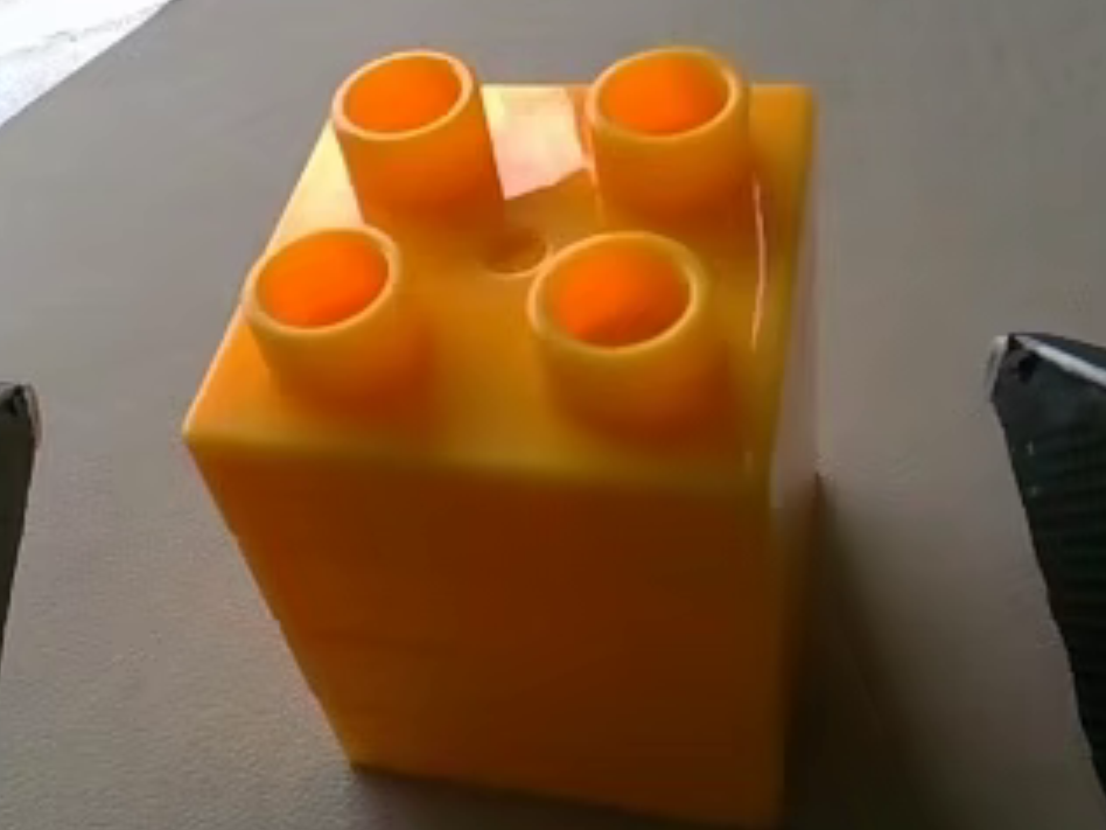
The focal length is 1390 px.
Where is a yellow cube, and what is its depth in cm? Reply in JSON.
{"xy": [512, 418], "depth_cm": 8.1}
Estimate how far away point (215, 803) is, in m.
0.11
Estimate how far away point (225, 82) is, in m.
0.19
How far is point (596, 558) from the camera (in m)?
0.08
